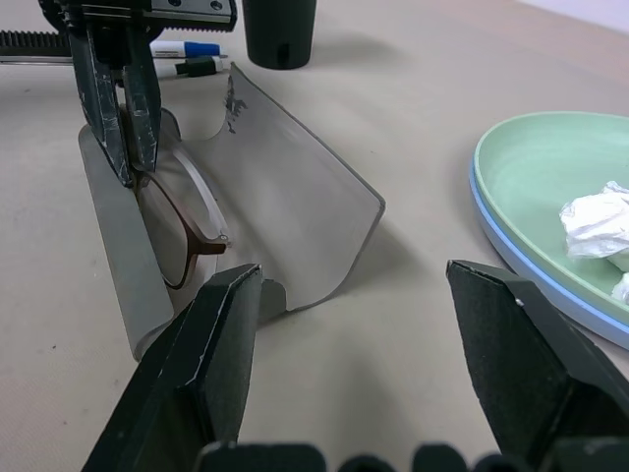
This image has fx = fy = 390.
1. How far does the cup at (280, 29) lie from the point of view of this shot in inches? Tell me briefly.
Close to 11 inches.
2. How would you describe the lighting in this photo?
The scene is evenly lit, with soft shadows on the table.
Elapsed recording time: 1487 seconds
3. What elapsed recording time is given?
1487 seconds
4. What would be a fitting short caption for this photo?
Robot grippers at a tabletop
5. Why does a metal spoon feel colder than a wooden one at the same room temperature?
Metal conducts heat away from your hand faster than wood does.
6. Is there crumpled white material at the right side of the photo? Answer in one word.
Yes
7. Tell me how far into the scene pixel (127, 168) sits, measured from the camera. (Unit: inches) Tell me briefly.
Depth: 6 inches.
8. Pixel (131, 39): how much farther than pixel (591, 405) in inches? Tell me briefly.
Estimated 5 inches.
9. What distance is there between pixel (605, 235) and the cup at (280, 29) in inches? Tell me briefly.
Looks like 9 inches.
